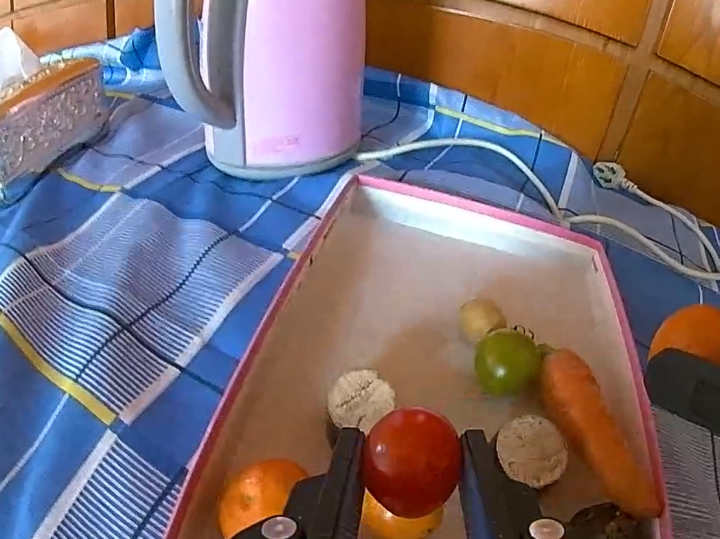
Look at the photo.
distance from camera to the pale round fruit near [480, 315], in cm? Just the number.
24
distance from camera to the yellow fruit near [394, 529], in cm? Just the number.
15
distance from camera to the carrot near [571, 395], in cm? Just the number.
20
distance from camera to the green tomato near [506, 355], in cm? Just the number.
22
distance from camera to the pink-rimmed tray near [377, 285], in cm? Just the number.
27
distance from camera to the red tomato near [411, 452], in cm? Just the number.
11
